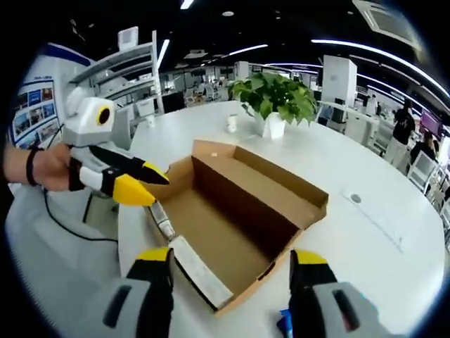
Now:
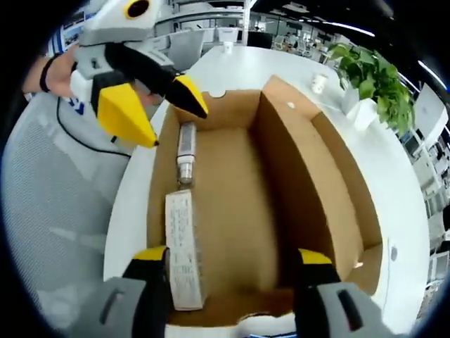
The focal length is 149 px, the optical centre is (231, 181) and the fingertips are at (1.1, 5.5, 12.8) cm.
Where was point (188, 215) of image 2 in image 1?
[190, 248]
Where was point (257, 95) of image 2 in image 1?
[190, 159]
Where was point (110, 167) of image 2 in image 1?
[104, 254]
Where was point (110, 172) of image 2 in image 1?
[105, 259]
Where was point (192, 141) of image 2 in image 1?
[162, 210]
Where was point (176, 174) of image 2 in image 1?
[163, 236]
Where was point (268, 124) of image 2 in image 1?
[206, 176]
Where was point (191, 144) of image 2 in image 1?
[163, 212]
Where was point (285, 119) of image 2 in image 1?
[214, 166]
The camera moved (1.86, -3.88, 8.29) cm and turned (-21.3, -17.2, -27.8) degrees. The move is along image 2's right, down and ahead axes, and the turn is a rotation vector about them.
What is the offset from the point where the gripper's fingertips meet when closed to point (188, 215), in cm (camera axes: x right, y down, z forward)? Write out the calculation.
In image 1: (190, 248)
Lens distortion: too large to triangulate
Depth ≈ 13.3 cm
Right of the camera ≈ -4.0 cm
Down from the camera ≈ 3.2 cm
From the fingertips = (right, down, depth) - fingertips = (-4.0, 3.2, 13.3) - (1.1, 5.5, 12.8) = (-5.1, -2.3, 0.5) cm
Is that point where the fingertips would close? no
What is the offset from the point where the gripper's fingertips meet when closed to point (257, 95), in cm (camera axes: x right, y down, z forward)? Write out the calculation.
In image 1: (190, 159)
Lens distortion: too large to triangulate
Depth ≈ 22.1 cm
Right of the camera ≈ 4.4 cm
Down from the camera ≈ -14.7 cm
From the fingertips = (right, down, depth) - fingertips = (4.4, -14.7, 22.1) - (1.1, 5.5, 12.8) = (3.3, -20.2, 9.3) cm
Is that point where the fingertips would close? no
